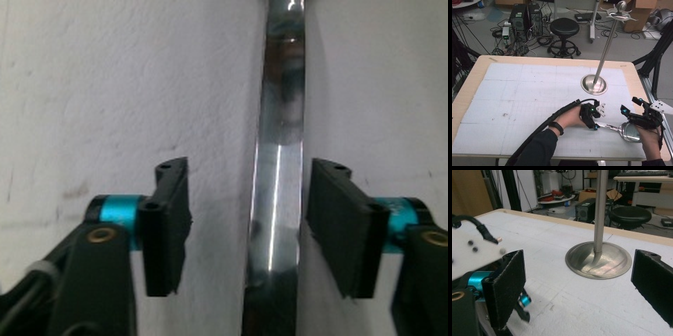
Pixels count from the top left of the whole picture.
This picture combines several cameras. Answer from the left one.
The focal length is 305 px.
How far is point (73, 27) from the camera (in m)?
0.145
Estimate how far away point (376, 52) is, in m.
0.132
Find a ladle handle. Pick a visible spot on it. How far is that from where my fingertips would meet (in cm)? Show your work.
Where the fingertips would meet: at (245, 188), depth ≈ 11.4 cm
Ladle handle: at (276, 175), depth ≈ 9.4 cm
Ahead = object depth - fingertip depth = 9.4 - 11.4 = -2.0 cm
Right of the fingertips ≈ 0.8 cm
Down from the fingertips ≈ -0.5 cm
Total distance = √(ahead² + right² + down²) = √((-2.0)² + 0.8² + (-0.5)²) = 2.2 cm
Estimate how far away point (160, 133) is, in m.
0.125
